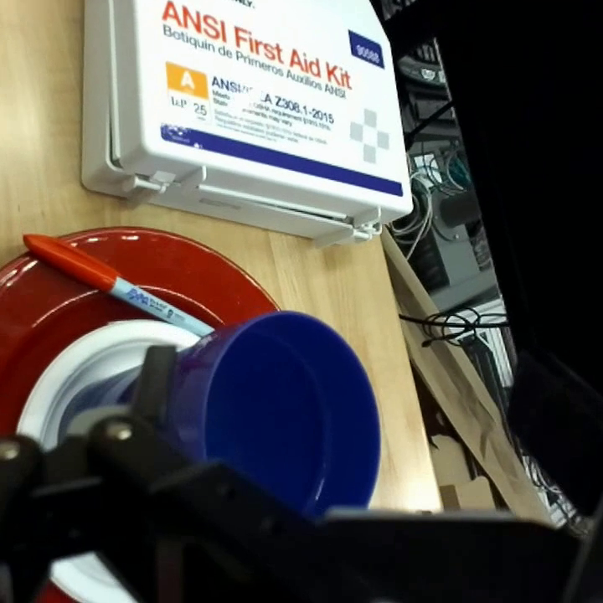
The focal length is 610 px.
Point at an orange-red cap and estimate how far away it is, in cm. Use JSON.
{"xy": [57, 252], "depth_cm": 30.6}
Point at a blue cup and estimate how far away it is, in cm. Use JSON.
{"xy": [273, 415], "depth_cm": 26.6}
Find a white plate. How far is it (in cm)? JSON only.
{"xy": [105, 353], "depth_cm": 33.1}
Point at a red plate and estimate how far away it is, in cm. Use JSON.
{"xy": [31, 311], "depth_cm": 30.9}
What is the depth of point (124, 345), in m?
0.339
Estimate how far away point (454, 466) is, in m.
1.491
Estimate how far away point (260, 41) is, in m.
0.371
